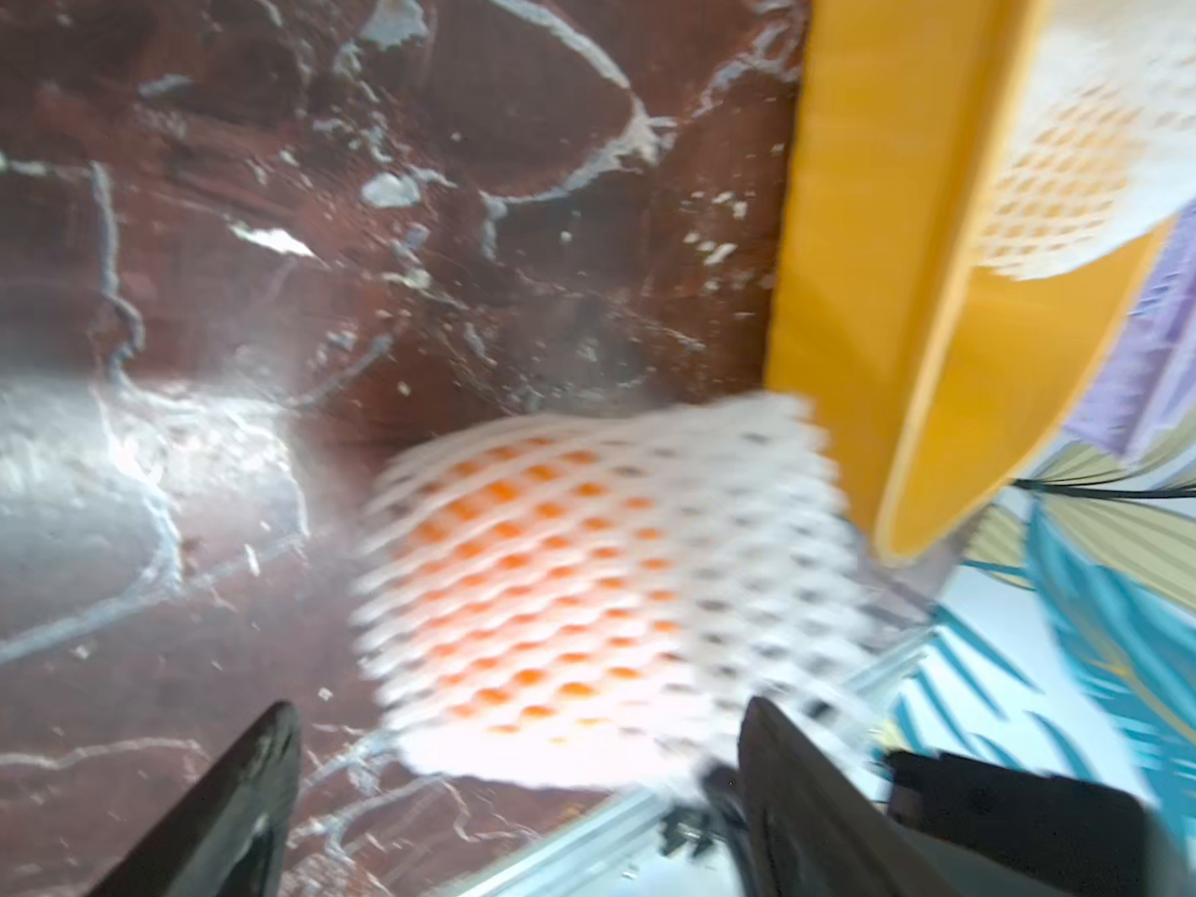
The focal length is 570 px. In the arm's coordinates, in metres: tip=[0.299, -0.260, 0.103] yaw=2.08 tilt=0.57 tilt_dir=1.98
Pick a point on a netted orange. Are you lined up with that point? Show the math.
Netted orange: pixel (585, 590)
Where the gripper would land: (435, 591)
Offset right in the picture ≈ 0.024 m
Offset up in the picture ≈ 0.004 m
Picture right, in the arm's axes = (cos(yaw), sin(yaw)) = (cos(2.08), sin(2.08)) = (-0.487, 0.873)
Picture up, in the arm's axes = (-sin(yaw), cos(yaw)) = (-0.873, -0.487)
Move = offset right × picture right + offset up × picture up = 0.024 × (-0.487, 0.873) + 0.004 × (-0.873, -0.487) = (-0.015, 0.019) m
New position = tip + move = (0.299, -0.260) + (-0.015, 0.019) = (0.284, -0.241) m
Distance to move = √((-0.015)² + 0.019²) = 0.024 m
Lined up (within 0.02 m)? 0.024 ≥ 0.02, so no
